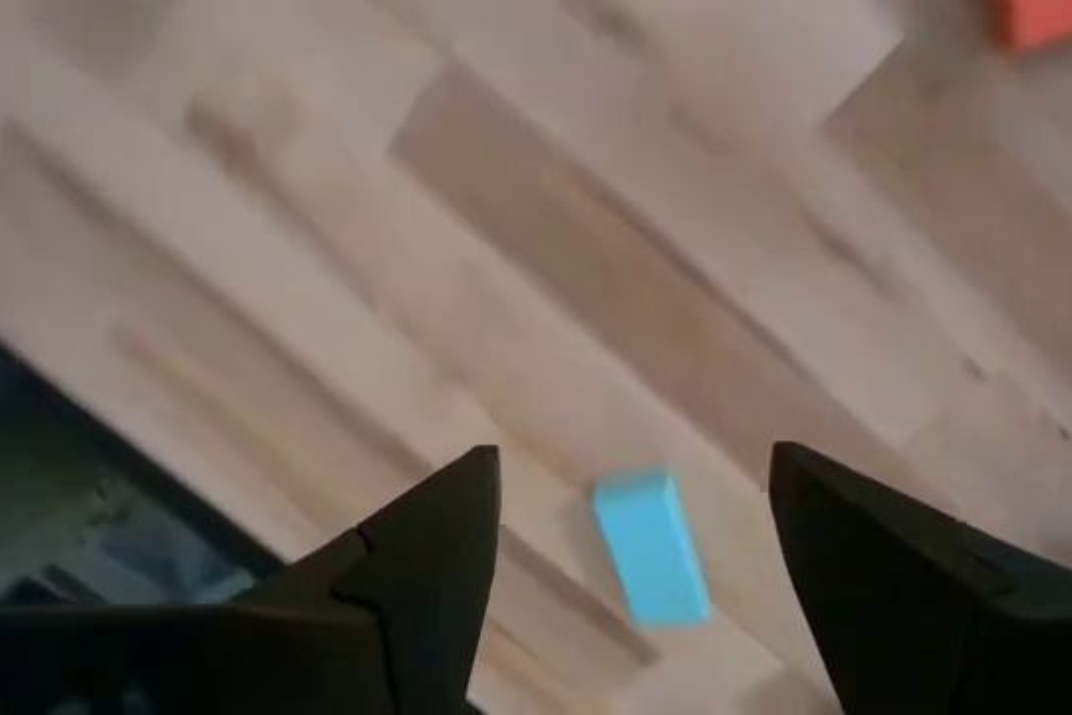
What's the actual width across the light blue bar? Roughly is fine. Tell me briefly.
Close to 3 centimeters.

